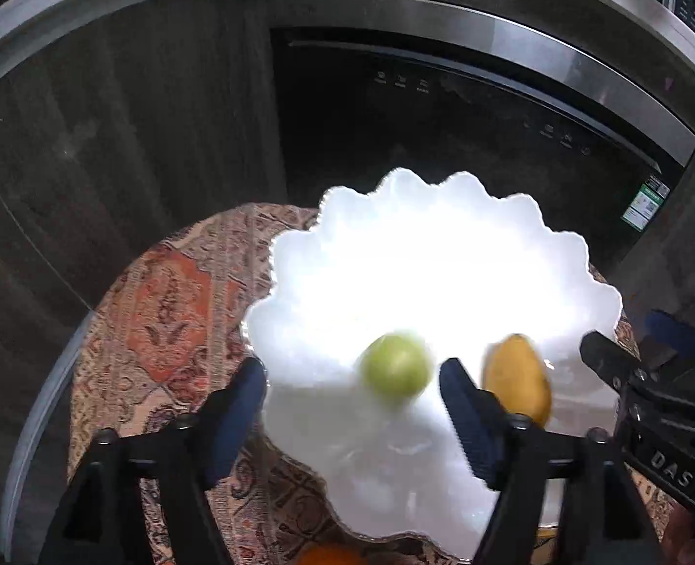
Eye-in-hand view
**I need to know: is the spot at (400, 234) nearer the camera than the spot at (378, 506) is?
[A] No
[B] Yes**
[A] No

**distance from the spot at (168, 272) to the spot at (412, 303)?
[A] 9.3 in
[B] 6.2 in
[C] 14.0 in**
[A] 9.3 in

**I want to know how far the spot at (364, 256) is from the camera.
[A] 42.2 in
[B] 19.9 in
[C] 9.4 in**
[C] 9.4 in

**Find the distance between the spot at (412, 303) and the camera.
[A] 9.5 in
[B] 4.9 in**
[A] 9.5 in

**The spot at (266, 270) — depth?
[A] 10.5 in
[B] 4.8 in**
[A] 10.5 in

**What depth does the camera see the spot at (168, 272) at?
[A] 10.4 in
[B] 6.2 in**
[A] 10.4 in

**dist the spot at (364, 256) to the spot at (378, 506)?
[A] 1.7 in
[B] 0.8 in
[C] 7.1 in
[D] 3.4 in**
[C] 7.1 in

